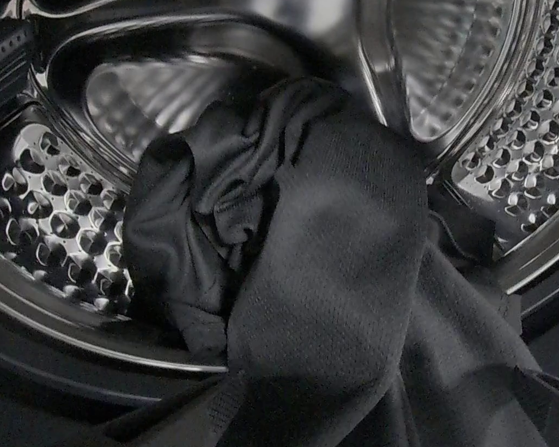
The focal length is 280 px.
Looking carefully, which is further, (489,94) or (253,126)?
(489,94)

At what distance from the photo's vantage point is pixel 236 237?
134mm

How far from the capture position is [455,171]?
0.940 feet

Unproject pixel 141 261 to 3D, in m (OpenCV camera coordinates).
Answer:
(-0.071, 0.018, 0.144)

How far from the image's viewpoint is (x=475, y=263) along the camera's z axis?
0.139 metres

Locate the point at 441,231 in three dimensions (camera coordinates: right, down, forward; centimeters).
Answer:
(9.7, 0.4, 15.1)

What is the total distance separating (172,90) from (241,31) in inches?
3.34

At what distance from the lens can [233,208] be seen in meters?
0.136

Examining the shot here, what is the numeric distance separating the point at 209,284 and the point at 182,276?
0.015 meters

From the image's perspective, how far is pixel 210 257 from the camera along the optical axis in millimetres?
139

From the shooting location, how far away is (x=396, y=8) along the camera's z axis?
0.631ft

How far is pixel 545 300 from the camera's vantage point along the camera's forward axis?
0.098 meters

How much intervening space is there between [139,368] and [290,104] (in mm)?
133

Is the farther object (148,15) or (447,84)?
(447,84)

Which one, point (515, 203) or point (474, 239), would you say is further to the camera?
point (515, 203)

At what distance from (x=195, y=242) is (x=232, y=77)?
0.166 m

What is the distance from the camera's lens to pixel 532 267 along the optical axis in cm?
11.0
